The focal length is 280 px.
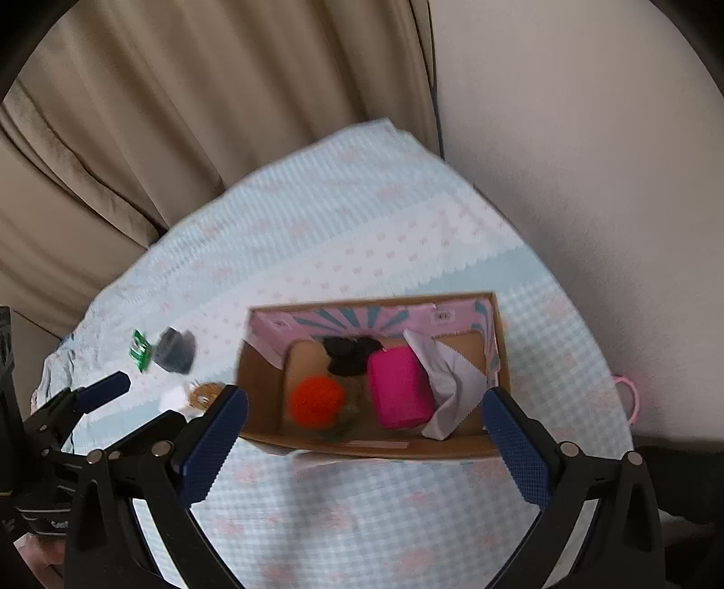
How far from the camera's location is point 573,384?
11.93 inches

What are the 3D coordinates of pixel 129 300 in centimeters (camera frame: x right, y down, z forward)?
(-78.1, -2.1, 69.6)

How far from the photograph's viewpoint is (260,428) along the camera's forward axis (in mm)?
348

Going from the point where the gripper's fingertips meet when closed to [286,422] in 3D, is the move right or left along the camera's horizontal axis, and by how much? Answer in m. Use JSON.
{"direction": "left", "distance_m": 0.114}

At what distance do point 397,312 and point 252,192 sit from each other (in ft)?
1.84

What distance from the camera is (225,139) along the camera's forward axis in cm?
68.8

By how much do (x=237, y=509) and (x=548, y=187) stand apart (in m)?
0.85

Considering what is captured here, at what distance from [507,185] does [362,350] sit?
0.56 meters

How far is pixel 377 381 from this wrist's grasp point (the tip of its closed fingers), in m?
0.23

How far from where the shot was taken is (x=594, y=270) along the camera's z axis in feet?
1.34

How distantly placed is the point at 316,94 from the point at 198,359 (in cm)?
78.6

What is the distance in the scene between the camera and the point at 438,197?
1.732ft

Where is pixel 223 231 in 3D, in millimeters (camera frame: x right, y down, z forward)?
(-372, -201, 665)

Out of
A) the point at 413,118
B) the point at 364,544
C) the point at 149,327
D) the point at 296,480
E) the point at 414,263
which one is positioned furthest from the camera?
the point at 413,118

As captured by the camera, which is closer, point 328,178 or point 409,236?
point 409,236

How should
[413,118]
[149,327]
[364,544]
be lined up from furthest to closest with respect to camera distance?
[413,118], [149,327], [364,544]

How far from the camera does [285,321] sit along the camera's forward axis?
1.294ft

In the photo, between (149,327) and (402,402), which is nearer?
(402,402)

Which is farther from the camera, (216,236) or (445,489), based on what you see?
(216,236)

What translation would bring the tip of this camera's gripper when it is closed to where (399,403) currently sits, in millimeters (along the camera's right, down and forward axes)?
(44, 81, 196)

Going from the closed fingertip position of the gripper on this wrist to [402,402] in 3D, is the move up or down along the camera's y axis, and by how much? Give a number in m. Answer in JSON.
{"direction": "down", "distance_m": 0.079}

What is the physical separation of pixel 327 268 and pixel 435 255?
0.20m

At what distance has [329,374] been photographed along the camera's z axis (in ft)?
1.35

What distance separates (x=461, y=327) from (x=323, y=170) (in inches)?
20.31

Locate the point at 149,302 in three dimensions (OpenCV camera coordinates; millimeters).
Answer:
(-627, -12, 651)

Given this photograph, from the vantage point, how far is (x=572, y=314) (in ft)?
1.15

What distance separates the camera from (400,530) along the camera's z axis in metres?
0.28
